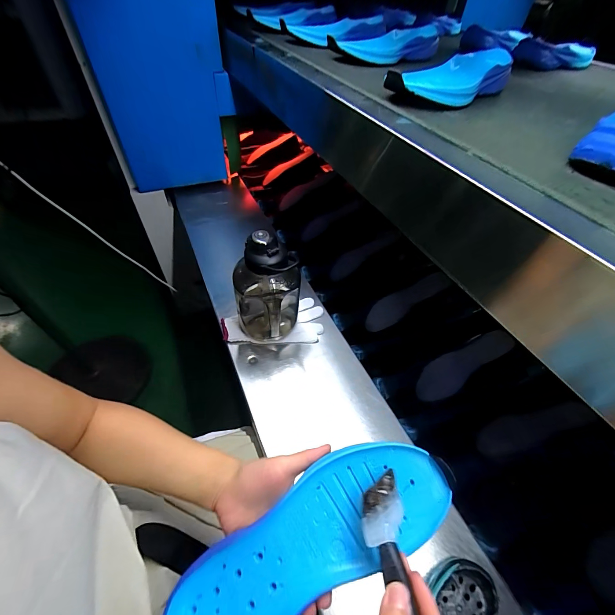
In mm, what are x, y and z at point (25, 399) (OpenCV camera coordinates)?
(-223, 73, 241)

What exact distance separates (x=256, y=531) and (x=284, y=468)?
0.177 ft

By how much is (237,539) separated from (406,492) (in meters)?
0.15

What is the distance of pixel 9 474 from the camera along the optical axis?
17.3 centimetres

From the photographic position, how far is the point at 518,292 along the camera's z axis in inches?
24.71

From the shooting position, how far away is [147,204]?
1.01 meters

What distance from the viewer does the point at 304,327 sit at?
2.204ft

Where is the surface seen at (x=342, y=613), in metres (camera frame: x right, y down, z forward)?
(0.044, 0.387, 0.384)

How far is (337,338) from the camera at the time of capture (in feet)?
2.17

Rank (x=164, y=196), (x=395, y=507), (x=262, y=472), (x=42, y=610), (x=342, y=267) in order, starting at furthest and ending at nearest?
(x=164, y=196) > (x=342, y=267) > (x=262, y=472) > (x=395, y=507) > (x=42, y=610)

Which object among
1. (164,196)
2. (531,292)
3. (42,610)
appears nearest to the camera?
(42,610)

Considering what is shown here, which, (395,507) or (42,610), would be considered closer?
(42,610)

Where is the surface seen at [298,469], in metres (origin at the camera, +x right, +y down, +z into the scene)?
(-0.008, 0.157, 0.294)

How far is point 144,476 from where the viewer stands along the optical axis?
303 mm

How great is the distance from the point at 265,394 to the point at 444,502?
38.5cm

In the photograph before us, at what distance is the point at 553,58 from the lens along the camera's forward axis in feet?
2.17

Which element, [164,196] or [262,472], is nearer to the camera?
[262,472]

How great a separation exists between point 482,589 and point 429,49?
95.8cm

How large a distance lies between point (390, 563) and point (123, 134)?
143.5 cm

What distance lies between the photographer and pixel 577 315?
566 millimetres

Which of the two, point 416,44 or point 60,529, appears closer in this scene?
point 60,529

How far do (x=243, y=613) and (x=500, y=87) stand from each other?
0.75 m

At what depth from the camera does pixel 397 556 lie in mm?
223
